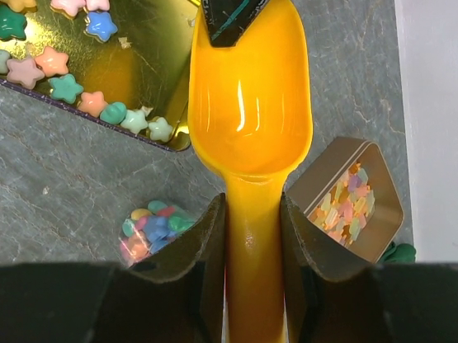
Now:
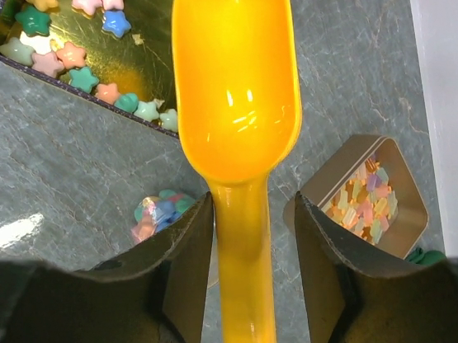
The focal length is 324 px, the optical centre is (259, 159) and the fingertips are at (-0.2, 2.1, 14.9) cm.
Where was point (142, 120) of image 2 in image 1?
[129, 132]
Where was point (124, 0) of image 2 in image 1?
[109, 0]
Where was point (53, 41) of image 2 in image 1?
[30, 45]
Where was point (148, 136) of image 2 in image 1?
[136, 145]
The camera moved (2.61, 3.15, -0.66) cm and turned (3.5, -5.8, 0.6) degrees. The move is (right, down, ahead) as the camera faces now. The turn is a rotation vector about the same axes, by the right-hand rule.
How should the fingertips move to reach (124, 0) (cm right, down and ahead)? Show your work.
In image 1: (109, 0)
Lens distortion: small
Without the rotation = (109, 0) rotated by (-3.5, 5.8, -0.6) degrees = (149, 31)
Shift in y = 31 - 0 = 31 px
Pixels from centre = 31 - 159 = -128 px
Depth = (focal length × move down - pixels from centre × move ahead) / shift = (324 × 3.15 - (-128) × (-0.66)) / 31 = (1020.6 - 84.48) / 31 = 936.12 / 31 = 30.2 cm
Right of the camera ≈ -12.8 cm
Down from the camera ≈ -15.0 cm
Offset = (right, down, depth) - fingertips = (-12.8, -15.0, 30.2) - (-0.2, 2.1, 14.9) = (-12.6, -17.1, 15.3) cm
Would the fingertips close on that exact spot? no
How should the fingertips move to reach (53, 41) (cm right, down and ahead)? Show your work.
In image 1: (30, 45)
Lens distortion: small
Without the rotation = (30, 45) rotated by (-3.5, 5.8, -0.6) degrees = (79, 75)
Shift in y = 75 - 41 = 34 px
Pixels from centre = 75 - 159 = -84 px
Depth = (focal length × move down - pixels from centre × move ahead) / shift = (324 × 3.15 - (-84) × (-0.66)) / 34 = (1020.6 - 55.44) / 34 = 965.16 / 34 = 28.4 cm
Right of the camera ≈ -18.4 cm
Down from the camera ≈ -10.5 cm
Offset = (right, down, depth) - fingertips = (-18.4, -10.5, 28.4) - (-0.2, 2.1, 14.9) = (-18.2, -12.6, 13.5) cm
Would the fingertips close on that exact spot? no
